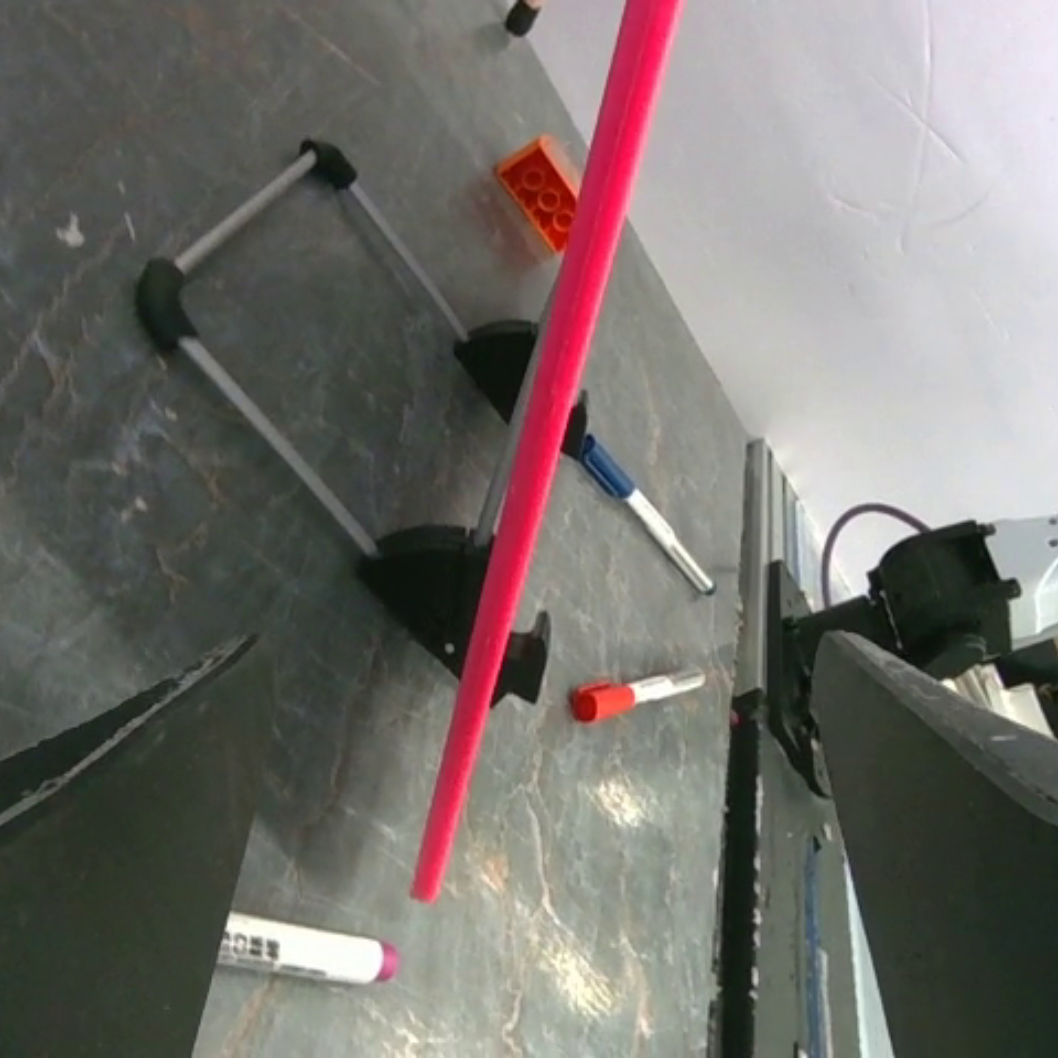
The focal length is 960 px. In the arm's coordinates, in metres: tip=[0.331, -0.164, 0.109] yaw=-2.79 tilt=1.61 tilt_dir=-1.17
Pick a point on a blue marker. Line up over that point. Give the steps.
Blue marker: pixel (602, 472)
Where the gripper would land: (140, 834)
Offset right in the picture ≈ 0.189 m
Offset up in the picture ≈ 0.272 m
Picture right, in the arm's axes = (cos(yaw), sin(yaw)) = (cos(-2.79), sin(-2.79)) = (-0.939, -0.344)
Picture up, in the arm's axes = (-sin(yaw), cos(yaw)) = (0.344, -0.939)
Move = offset right * picture right + offset up * picture up = 0.189 * (-0.939, -0.344) + 0.272 * (0.344, -0.939) = (-0.084, -0.320) m
Goal = tip + move = (0.331, -0.164) + (-0.084, -0.320) = (0.247, -0.484) m
Length of the move = sqrt((-0.084)^2 + (-0.320)^2) = 0.331 m
Lined up before moving (within 0.02 m)? 0.331 >= 0.02, so no
